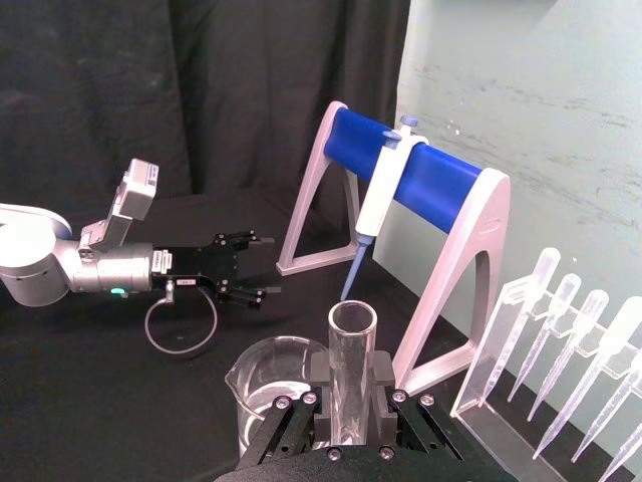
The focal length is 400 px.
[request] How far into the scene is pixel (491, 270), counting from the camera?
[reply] 42.3 centimetres.
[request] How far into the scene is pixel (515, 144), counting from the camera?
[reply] 75.0 centimetres.
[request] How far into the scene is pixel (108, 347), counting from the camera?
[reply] 49.5 centimetres.
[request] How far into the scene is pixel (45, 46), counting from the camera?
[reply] 63.2 centimetres.
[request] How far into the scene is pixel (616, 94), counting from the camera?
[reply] 59.7 centimetres.
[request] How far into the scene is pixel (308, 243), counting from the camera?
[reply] 75.3 centimetres.
